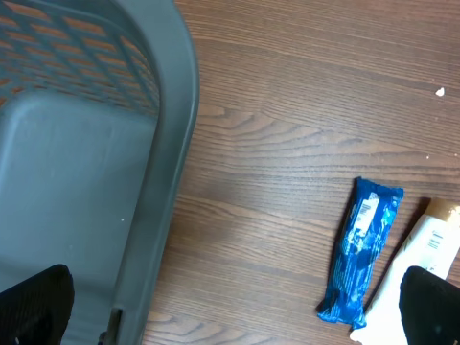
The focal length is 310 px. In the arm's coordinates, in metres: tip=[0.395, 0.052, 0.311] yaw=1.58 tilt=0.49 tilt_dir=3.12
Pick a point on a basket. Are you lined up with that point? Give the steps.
Basket: pixel (61, 77)
Going straight down, the gripper lands at: (226, 207)
Error right in the picture ≈ -0.177 m
Error up in the picture ≈ 0.141 m
Picture right, in the arm's axes = (cos(yaw), sin(yaw)) = (cos(1.58), sin(1.58)) = (-0.009, 1.000)
Picture up, in the arm's axes = (-sin(yaw), cos(yaw)) = (-1.000, -0.009)
Move = error right · picture right + error up · picture up = -0.177 · (-0.009, 1.000) + 0.141 · (-1.000, -0.009) = (-0.139, -0.178) m
New position = tip + move = (0.395, 0.052) + (-0.139, -0.178) = (0.256, -0.126) m
Length of the move = √((-0.139)² + (-0.178)²) = 0.226 m
Lined up (within 0.02 m)? 0.226 ≥ 0.02, so no
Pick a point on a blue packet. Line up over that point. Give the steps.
Blue packet: pixel (377, 200)
Going straight down, the gripper lands at: (226, 207)
Error right in the picture ≈ 0.186 m
Error up in the picture ≈ 0.012 m
Picture right, in the arm's axes = (cos(yaw), sin(yaw)) = (cos(1.58), sin(1.58)) = (-0.009, 1.000)
Picture up, in the arm's axes = (-sin(yaw), cos(yaw)) = (-1.000, -0.009)
Move = error right · picture right + error up · picture up = 0.186 · (-0.009, 1.000) + 0.012 · (-1.000, -0.009) = (-0.014, 0.186) m
New position = tip + move = (0.395, 0.052) + (-0.014, 0.186) = (0.381, 0.238) m
Length of the move = √((-0.014)² + 0.186²) = 0.187 m
Already lined up (within 0.02 m)? 0.187 ≥ 0.02, so no
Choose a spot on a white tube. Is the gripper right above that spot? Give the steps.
White tube: pixel (429, 248)
Going straight down, the gripper lands at: (226, 207)
Error right in the picture ≈ 0.247 m
Error up in the picture ≈ -0.044 m
Picture right, in the arm's axes = (cos(yaw), sin(yaw)) = (cos(1.58), sin(1.58)) = (-0.009, 1.000)
Picture up, in the arm's axes = (-sin(yaw), cos(yaw)) = (-1.000, -0.009)
Move = error right · picture right + error up · picture up = 0.247 · (-0.009, 1.000) + (-0.044) · (-1.000, -0.009) = (0.042, 0.247) m
New position = tip + move = (0.395, 0.052) + (0.042, 0.247) = (0.437, 0.299) m
Length of the move = √(0.042² + 0.247²) = 0.251 m
Lined up (within 0.02 m)? 0.251 ≥ 0.02, so no
